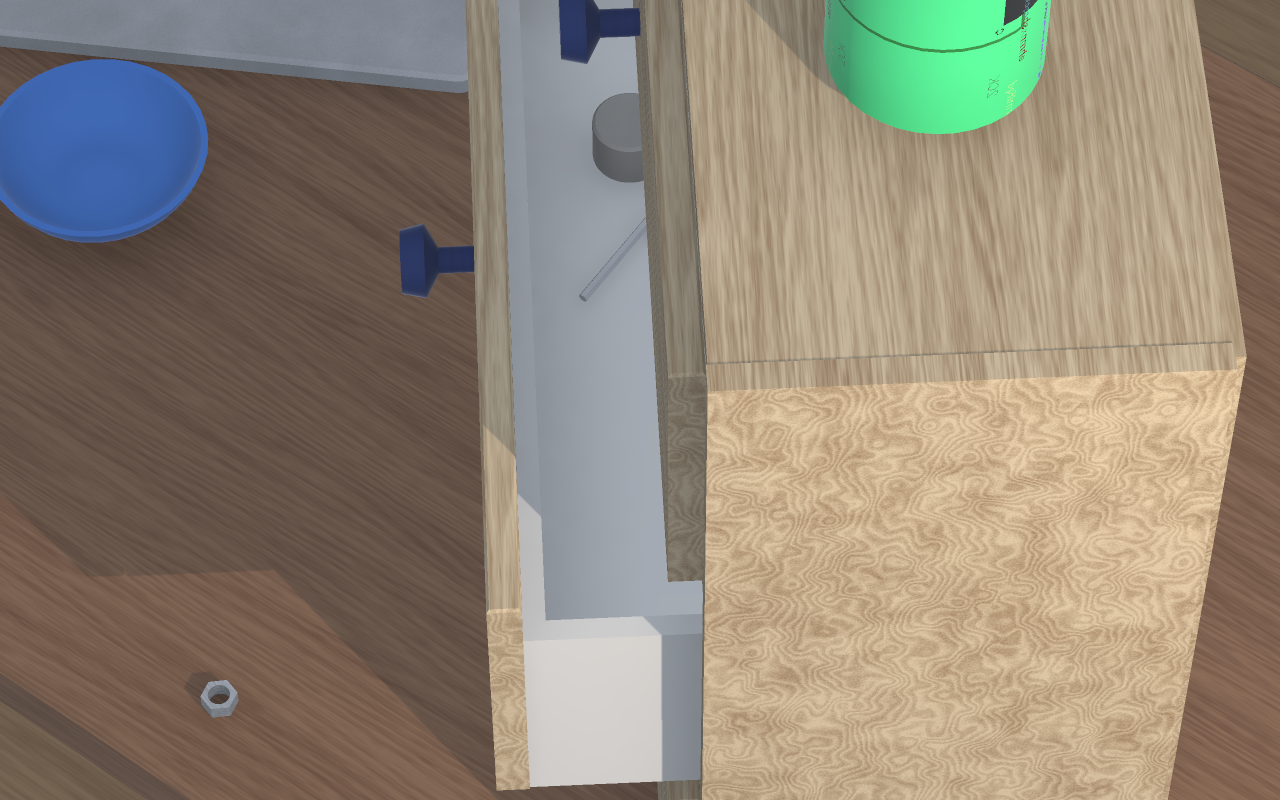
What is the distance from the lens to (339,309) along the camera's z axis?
1.99 m

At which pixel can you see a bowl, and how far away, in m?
(99, 150), 2.031 m

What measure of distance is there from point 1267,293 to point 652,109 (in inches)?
20.73

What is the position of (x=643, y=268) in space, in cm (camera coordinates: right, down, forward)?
(0.1, -5.1, 181.5)

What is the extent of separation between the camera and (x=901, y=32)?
1468mm

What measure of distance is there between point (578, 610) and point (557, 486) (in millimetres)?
55

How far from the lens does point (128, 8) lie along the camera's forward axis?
6.779ft

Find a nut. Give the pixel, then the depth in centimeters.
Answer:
(215, 690), 187.7 centimeters

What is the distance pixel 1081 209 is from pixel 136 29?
26.65 inches

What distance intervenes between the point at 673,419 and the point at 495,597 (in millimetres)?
126

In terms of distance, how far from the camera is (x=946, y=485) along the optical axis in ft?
4.94

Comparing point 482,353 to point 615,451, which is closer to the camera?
point 482,353

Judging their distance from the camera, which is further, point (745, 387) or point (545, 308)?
point (545, 308)

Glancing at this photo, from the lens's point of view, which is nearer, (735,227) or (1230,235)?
(735,227)

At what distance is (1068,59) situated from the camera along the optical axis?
1532mm

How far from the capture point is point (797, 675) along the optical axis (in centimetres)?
160.0

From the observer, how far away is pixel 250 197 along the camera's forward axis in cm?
202.2

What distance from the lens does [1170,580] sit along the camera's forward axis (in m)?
1.56

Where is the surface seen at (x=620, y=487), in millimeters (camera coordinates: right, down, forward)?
(-7, 33, 1758)
